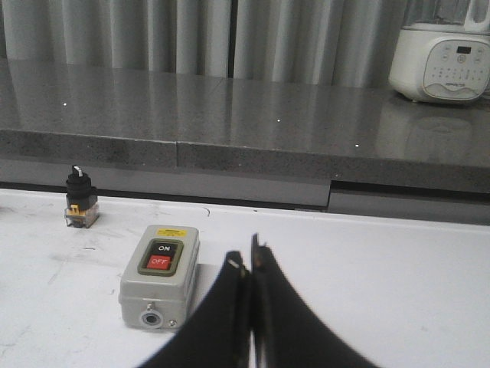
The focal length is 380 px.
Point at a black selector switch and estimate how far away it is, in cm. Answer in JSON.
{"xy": [79, 198], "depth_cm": 46.4}
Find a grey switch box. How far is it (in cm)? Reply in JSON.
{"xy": [159, 274], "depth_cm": 32.5}
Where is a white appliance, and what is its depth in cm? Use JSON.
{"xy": [444, 60], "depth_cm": 82.7}
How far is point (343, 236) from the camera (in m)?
0.503
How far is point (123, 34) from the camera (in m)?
1.074
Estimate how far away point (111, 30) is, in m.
1.060
